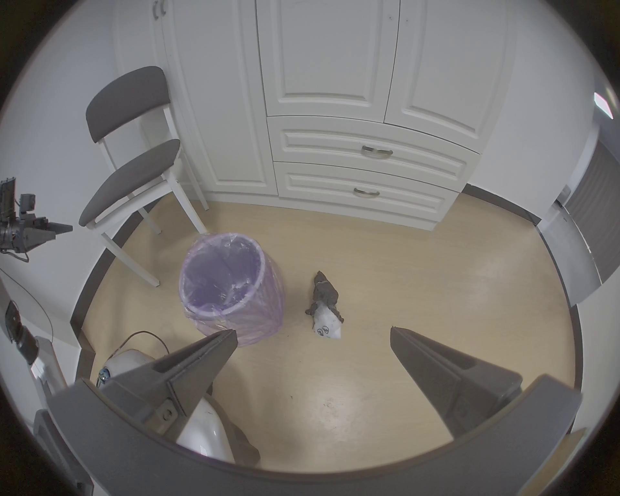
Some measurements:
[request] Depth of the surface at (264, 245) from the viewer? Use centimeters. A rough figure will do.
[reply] about 71 centimeters
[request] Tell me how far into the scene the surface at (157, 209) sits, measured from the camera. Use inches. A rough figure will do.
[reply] about 36 inches
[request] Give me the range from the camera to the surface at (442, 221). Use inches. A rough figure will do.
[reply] about 32 inches
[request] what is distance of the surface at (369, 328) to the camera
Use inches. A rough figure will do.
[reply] about 20 inches
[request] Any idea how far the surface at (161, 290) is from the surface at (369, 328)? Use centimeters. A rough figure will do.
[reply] about 85 centimeters
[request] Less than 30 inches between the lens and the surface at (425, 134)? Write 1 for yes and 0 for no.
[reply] 1
